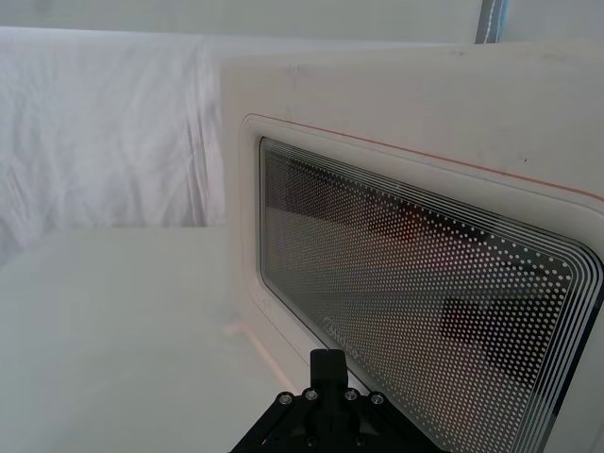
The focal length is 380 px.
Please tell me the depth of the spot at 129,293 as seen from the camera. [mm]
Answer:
I'd estimate 438 millimetres.
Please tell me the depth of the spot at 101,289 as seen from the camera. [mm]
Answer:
I'd estimate 445 millimetres.
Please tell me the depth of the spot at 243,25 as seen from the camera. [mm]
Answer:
I'd estimate 780 millimetres.
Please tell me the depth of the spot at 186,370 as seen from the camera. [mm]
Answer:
I'd estimate 330 millimetres.
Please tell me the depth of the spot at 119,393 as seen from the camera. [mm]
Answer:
I'd estimate 306 millimetres.
